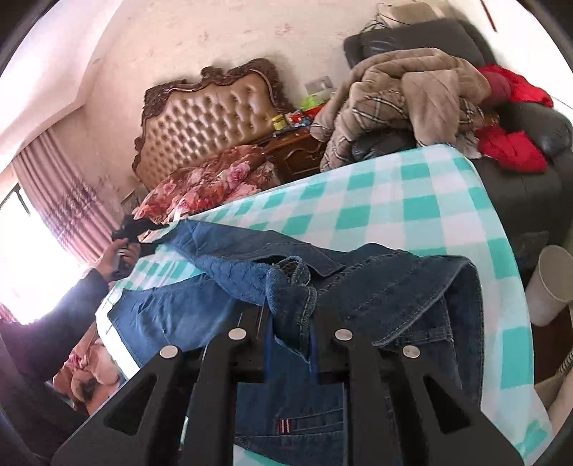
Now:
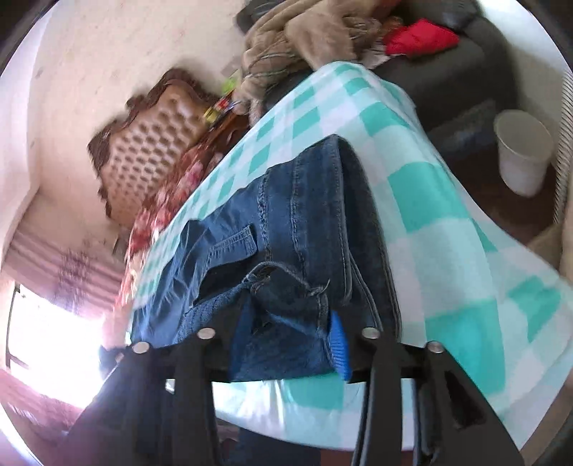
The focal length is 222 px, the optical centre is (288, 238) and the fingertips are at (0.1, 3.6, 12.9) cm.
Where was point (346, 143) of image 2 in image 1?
[474, 273]
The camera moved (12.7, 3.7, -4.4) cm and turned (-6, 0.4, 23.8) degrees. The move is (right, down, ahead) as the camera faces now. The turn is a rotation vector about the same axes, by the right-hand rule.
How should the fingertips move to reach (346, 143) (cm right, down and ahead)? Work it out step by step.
Same point in image 1: (474, 273)
Lens distortion: too large to triangulate
Depth by eye ≈ 19.5 cm
Right of the camera ≈ 5.6 cm
Down from the camera ≈ -9.1 cm
Offset = (right, down, depth) - fingertips = (5.6, -9.1, 19.5) - (0.1, 3.6, 12.9) = (5.5, -12.7, 6.6) cm
Between the fingers? no
